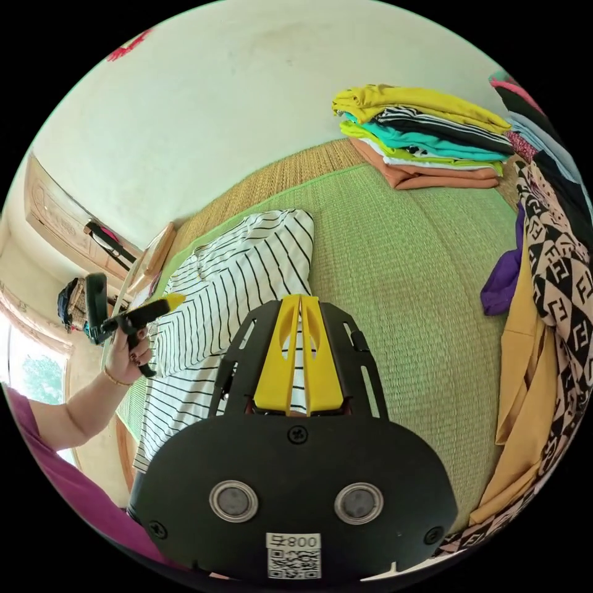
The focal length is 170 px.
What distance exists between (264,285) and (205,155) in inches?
28.93

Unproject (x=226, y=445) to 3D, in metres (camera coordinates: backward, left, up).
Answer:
(-0.039, 0.022, -0.045)

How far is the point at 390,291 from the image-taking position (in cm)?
22.2

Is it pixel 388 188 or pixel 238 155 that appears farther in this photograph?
pixel 238 155

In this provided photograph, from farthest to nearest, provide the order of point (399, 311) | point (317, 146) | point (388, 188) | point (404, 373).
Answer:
1. point (317, 146)
2. point (388, 188)
3. point (399, 311)
4. point (404, 373)

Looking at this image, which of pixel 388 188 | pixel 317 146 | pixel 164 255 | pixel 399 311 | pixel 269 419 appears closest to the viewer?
pixel 269 419

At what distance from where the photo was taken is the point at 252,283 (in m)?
0.343

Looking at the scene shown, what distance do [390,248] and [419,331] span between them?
0.138m

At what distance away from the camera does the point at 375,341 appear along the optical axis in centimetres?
20.6

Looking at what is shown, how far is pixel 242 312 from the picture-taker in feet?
1.030

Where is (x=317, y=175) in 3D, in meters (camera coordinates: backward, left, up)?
(-0.434, -0.061, 0.369)

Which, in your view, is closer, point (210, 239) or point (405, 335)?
point (405, 335)

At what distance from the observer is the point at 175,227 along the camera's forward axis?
86.9 cm

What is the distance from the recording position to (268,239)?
14.68 inches

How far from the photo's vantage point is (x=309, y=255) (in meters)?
0.299

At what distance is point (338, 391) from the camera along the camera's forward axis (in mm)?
63

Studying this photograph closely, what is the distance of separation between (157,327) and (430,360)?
2.364 ft

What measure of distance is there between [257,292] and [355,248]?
0.194 metres

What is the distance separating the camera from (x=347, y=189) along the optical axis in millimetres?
350

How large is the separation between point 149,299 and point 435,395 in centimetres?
103.0

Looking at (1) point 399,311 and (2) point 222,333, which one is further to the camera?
(2) point 222,333

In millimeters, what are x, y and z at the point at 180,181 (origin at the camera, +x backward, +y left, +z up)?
(-625, 585, 596)

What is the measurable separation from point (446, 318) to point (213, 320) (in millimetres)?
415
